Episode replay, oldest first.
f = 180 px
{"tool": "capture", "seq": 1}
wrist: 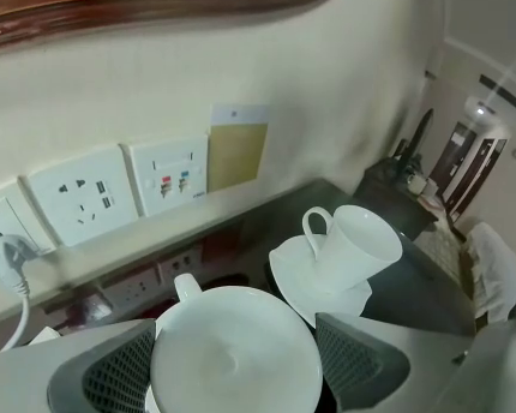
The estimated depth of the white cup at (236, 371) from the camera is 2.8 in.
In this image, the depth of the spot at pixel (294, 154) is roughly 14.4 in.
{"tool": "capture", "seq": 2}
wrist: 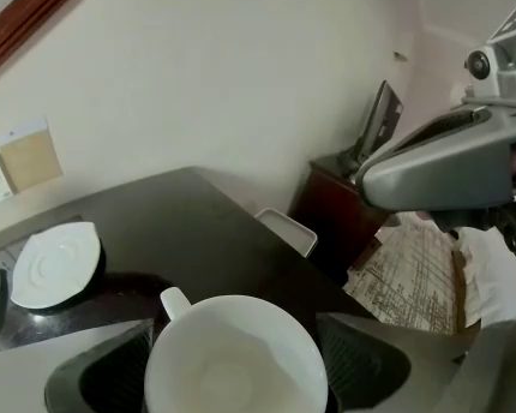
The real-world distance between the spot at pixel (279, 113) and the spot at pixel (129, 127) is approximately 18.9 in.
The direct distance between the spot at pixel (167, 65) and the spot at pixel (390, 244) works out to 87.4 in.
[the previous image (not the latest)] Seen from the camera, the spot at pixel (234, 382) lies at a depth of 2.6 in.
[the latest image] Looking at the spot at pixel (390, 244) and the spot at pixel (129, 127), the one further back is the spot at pixel (390, 244).
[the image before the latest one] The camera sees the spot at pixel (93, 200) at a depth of 5.3 in.
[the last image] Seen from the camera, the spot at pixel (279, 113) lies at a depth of 24.1 in.
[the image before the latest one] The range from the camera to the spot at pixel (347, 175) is 30.1 in.
